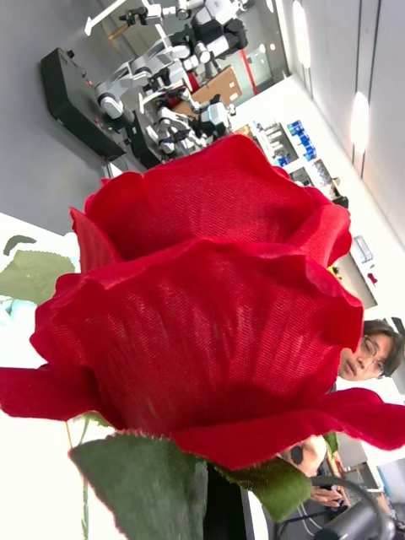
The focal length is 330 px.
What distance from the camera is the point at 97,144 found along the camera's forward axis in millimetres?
2664

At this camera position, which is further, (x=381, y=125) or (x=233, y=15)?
(x=381, y=125)

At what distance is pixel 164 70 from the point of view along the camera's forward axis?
241.9 cm

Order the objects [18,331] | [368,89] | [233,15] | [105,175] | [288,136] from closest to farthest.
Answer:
[18,331]
[233,15]
[105,175]
[368,89]
[288,136]

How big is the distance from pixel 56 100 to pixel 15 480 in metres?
2.583

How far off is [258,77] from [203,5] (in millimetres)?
4701

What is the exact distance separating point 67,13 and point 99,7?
5.704 feet

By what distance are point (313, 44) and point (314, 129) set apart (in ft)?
4.432

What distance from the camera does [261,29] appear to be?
6.010m

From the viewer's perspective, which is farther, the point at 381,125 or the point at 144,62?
the point at 381,125

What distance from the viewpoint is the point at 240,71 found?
21.367 feet

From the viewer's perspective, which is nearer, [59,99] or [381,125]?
[59,99]

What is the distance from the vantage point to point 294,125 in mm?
6245

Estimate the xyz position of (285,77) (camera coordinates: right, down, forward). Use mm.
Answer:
(1677, -3821, 6481)

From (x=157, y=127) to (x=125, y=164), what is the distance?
0.922 metres

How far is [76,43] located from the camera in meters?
3.487

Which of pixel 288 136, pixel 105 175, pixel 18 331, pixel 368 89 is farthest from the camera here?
pixel 288 136

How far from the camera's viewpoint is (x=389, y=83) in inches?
146.81

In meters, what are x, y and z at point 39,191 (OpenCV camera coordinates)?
(-0.927, -0.450, 1.890)

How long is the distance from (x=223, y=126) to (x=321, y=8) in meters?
2.569

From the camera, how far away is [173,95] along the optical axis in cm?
422.0

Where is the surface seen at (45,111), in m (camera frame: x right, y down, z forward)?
(-1.101, -1.130, 2.333)

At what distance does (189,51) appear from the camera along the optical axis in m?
2.356
